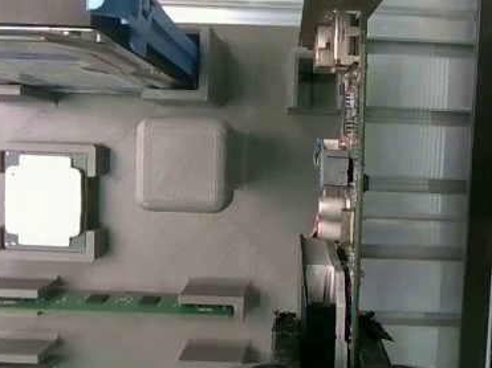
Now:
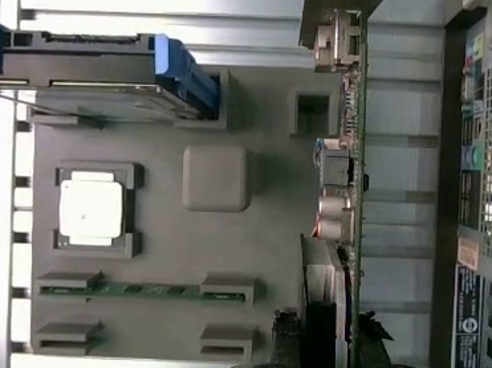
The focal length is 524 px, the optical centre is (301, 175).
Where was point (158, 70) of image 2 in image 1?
[90, 5]
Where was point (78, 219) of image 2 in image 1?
[29, 213]
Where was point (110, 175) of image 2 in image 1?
[67, 159]
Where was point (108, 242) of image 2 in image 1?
[65, 242]
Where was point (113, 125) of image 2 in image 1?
[70, 97]
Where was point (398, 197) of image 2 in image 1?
[418, 187]
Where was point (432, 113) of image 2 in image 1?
[464, 83]
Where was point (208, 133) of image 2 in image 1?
[186, 106]
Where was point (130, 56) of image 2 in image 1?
out of view
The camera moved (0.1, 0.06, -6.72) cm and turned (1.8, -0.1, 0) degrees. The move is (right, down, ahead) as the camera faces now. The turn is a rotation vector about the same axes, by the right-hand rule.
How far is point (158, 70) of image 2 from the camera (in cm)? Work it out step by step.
Same point in image 1: (90, 5)
Lens distortion: small
Without the rotation = (90, 5) rotated by (-1.8, 0.1, 0) degrees = (93, 23)
Shift in x = 93 - 158 = -65 px
Pixels from centre = 93 - 301 = -208 px
Depth = (focal length · move right - pixels from centre · move ahead) / shift = (524 · 0.1 - (-208) · (-6.72)) / (-65) = (52.4 - 1397.76) / (-65) = -1345.36 / (-65) = 20.7 cm
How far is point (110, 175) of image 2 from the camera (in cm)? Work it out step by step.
Same point in image 1: (67, 159)
Lens distortion: small
Without the rotation = (67, 159) rotated by (-1.8, 0.1, 0) degrees = (68, 175)
Shift in x = 68 - 110 = -42 px
Pixels from centre = 68 - 301 = -233 px
Depth = (focal length · move right - pixels from centre · move ahead) / shift = (524 · 0.1 - (-233) · (-6.72)) / (-42) = (52.4 - 1565.76) / (-42) = -1513.36 / (-42) = 36.0 cm
